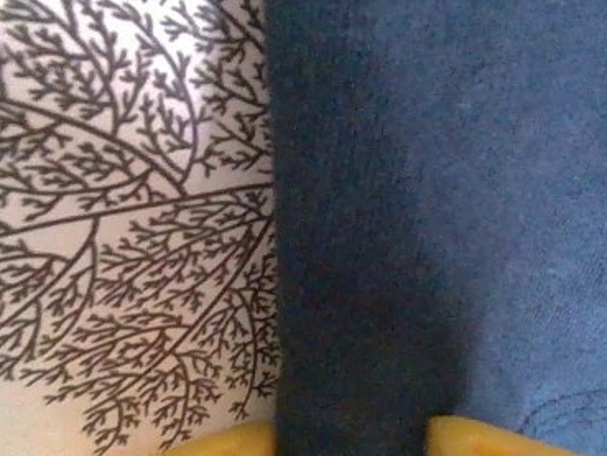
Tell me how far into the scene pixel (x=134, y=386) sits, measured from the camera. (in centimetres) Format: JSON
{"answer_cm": 7.7}
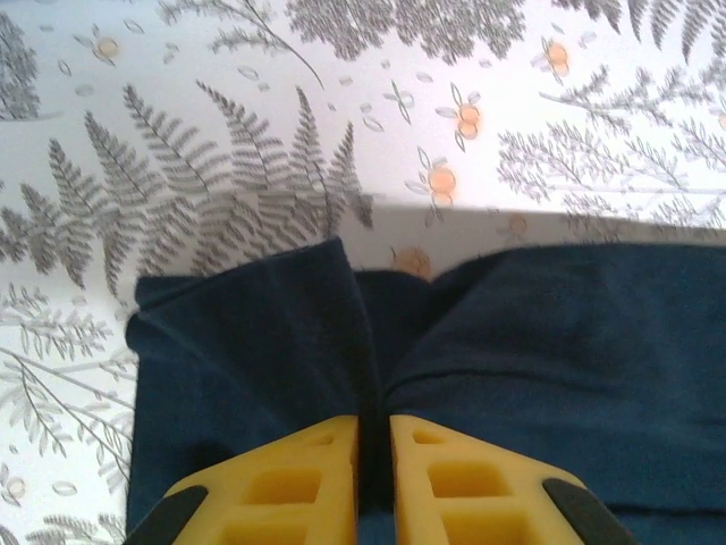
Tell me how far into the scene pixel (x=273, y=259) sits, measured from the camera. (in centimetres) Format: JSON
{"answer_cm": 17.3}
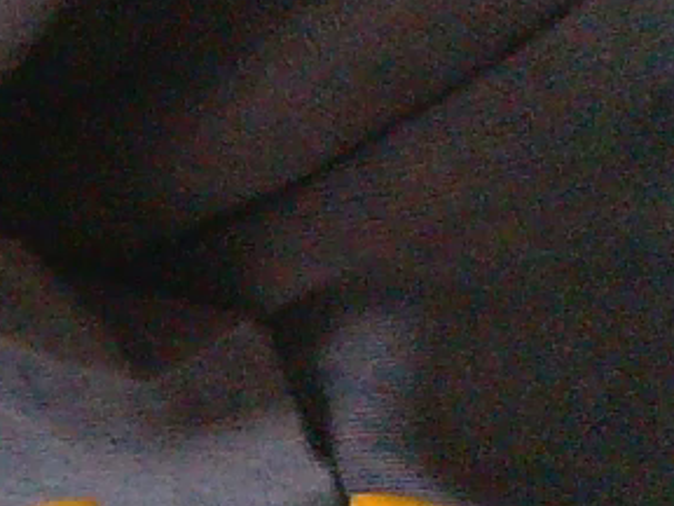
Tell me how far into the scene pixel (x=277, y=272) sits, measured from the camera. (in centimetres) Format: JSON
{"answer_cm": 10.2}
